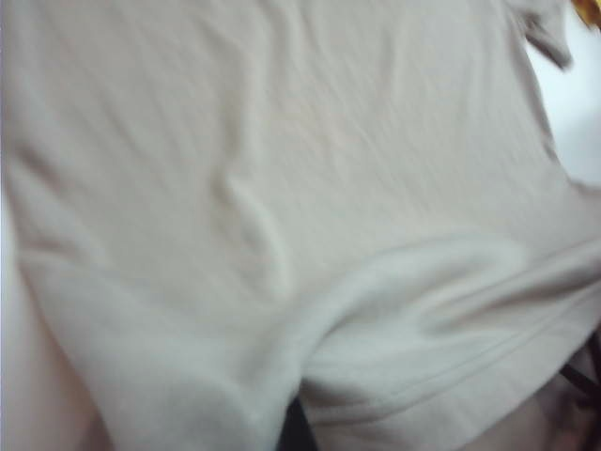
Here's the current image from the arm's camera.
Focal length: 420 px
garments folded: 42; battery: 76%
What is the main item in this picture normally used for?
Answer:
It is normally worn as clothing on the upper body.
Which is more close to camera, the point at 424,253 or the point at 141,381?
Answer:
point at 141,381
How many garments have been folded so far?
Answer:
So far, 42 garments have been folded.
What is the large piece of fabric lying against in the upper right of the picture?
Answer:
It is next to a plain white surface.
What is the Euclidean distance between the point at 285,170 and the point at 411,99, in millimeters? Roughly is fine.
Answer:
147
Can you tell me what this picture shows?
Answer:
It is a blurry close-up of a pale beige or grey T-shirt with soft folds, its lower edge bunched up, against a white background with some dark shapes at the lower right.
